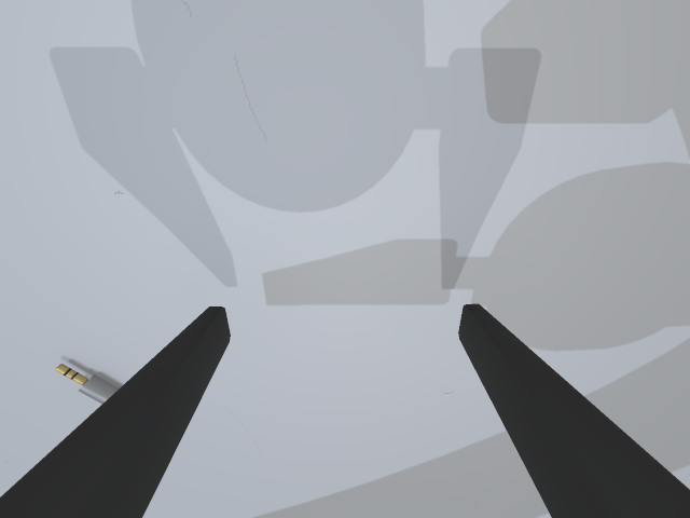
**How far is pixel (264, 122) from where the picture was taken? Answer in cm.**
About 9.8 centimeters from the camera.

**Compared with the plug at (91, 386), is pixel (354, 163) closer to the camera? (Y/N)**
Y.

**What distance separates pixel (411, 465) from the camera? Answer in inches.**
Depth: 6.9 inches.

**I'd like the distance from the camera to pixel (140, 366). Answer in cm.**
About 14.5 centimeters from the camera.

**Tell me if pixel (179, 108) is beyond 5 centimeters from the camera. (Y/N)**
Y.

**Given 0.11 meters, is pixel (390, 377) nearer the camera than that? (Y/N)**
N.

